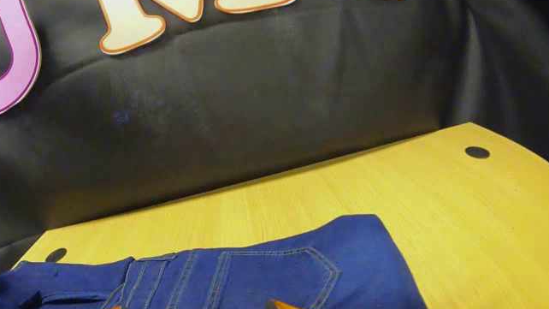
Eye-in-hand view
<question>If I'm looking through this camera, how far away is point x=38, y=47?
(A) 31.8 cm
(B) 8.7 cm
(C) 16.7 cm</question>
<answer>A</answer>
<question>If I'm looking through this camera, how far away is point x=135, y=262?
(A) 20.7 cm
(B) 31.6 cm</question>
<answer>B</answer>
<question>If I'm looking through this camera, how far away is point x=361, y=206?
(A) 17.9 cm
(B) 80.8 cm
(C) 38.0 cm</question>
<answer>C</answer>
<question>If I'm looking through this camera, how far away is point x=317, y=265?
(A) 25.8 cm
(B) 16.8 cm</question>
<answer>A</answer>
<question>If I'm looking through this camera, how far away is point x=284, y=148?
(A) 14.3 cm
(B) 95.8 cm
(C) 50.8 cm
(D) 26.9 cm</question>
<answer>C</answer>
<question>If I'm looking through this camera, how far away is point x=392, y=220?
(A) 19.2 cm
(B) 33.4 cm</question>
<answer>B</answer>
